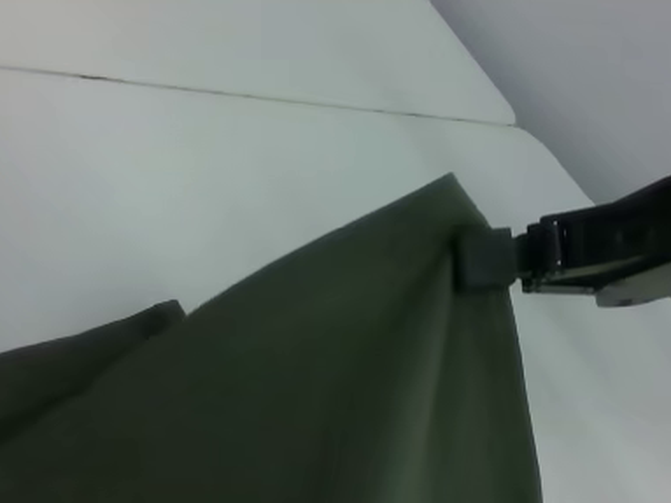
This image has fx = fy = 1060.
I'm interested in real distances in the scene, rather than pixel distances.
How much distance lies between the point at (384, 111) and the point at (56, 463), point to point?
Answer: About 0.431m apart.
How much distance lies between the point at (35, 4) and the point at (367, 195), point to point?
Answer: About 0.206m apart.
How much distance lies between the point at (405, 65) and the point at (533, 151), point to point?
Answer: About 0.131m apart.
For this image, is the camera closer to the point at (533, 151) or not, when compared with the point at (384, 111)? Write 1 for yes and 0 for no.
Answer: 0
How far does the point at (56, 463) lie from the point of view of this shot?
Answer: Its depth is about 0.316m.
What is the depth value of the point at (130, 41)?
Answer: Roughly 0.539m from the viewpoint.
